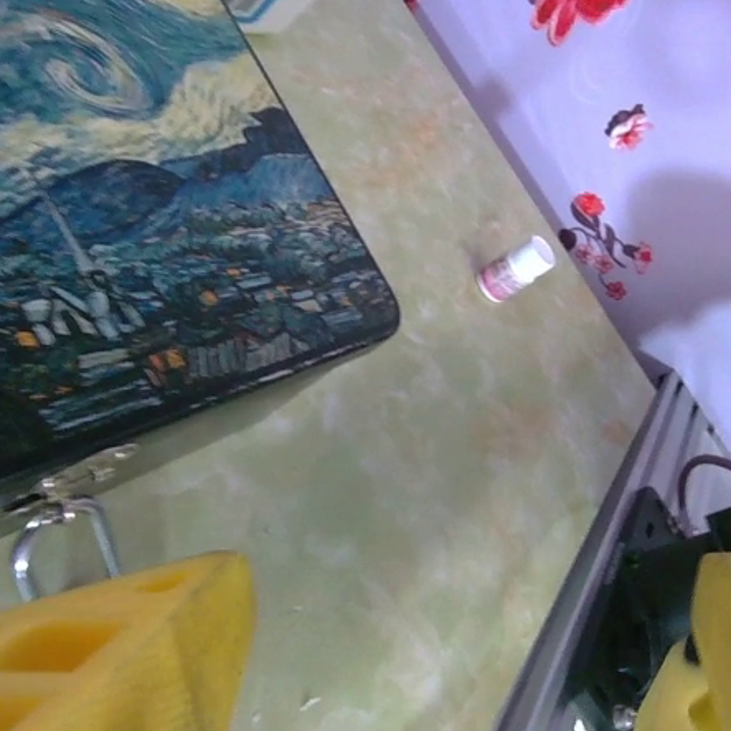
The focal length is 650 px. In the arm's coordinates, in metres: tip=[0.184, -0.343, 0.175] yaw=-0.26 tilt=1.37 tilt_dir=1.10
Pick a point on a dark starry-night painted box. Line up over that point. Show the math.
Dark starry-night painted box: at (101, 245)
Where the gripper would land: (54, 728)
Gap right in the picture ~ -0.059 m (measured in the arm's xy plane; from this camera angle, the point appears right of the landing spot)
Gap up in the picture ~ 0.082 m
Picture right, in the arm's axes = (cos(yaw), sin(yaw)) = (cos(-0.26), sin(-0.26)) = (0.966, -0.257)
Picture up, in the arm's axes = (-sin(yaw), cos(yaw)) = (0.257, 0.966)
Move = gap right * picture right + gap up * picture up = -0.059 * (0.966, -0.257) + 0.082 * (0.257, 0.966) = (-0.036, 0.094) m
New position = tip + move = (0.184, -0.343) + (-0.036, 0.094) = (0.148, -0.249) m
Distance to move = sqrt((-0.036)**2 + 0.094**2) = 0.101 m
Lined up before the move (within 0.02 m)? 0.101 >= 0.02, so no
